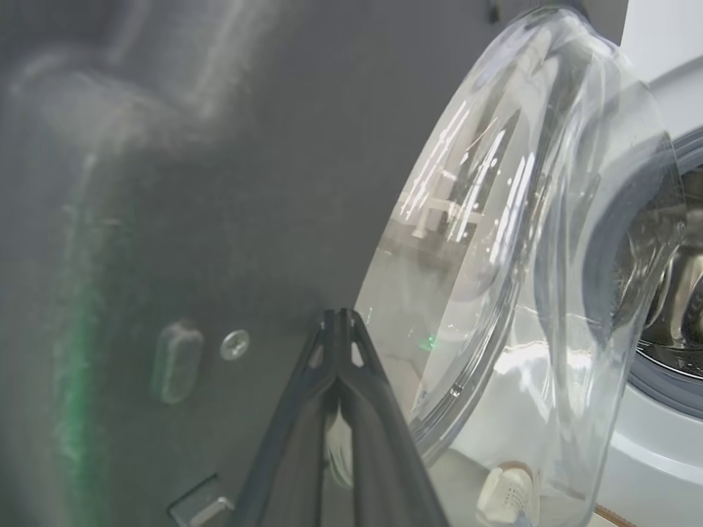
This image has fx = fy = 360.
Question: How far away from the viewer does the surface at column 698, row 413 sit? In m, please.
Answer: around 0.392 m

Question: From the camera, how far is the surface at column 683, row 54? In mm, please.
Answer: around 304 mm

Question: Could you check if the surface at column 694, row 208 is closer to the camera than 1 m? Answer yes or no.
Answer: yes

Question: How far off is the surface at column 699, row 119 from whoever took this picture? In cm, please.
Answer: around 31.7 cm

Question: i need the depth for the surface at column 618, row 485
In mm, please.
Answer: around 445 mm

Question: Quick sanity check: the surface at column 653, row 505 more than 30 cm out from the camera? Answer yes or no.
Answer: yes

